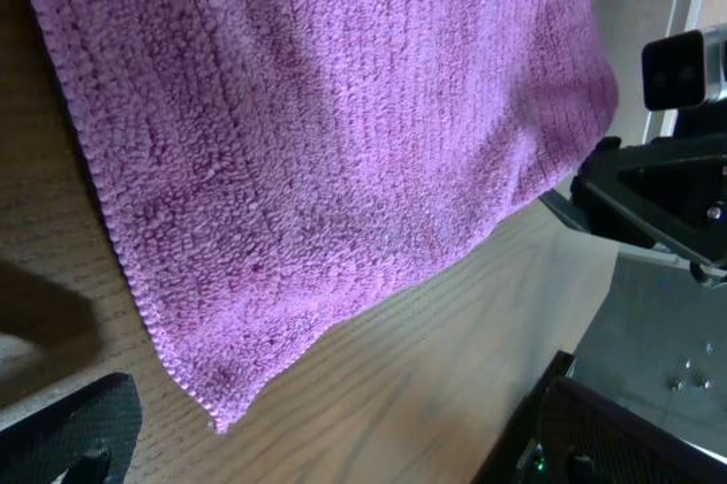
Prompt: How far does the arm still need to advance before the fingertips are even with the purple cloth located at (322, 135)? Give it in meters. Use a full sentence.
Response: The purple cloth located at (322, 135) lies ahead of the gripper tips, along the gripper axis, by 0.070 m.

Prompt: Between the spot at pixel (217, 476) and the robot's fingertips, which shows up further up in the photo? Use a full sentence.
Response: In the photo, the robot's fingertips appear further up.

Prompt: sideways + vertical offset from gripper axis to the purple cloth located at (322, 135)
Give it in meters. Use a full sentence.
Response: Aligning the claw with the purple cloth located at (322, 135) in gripper coordinates takes 0.004 m left and 0.041 m up.

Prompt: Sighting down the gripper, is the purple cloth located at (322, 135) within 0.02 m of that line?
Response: nope

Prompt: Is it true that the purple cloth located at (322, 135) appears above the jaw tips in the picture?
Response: Yep.

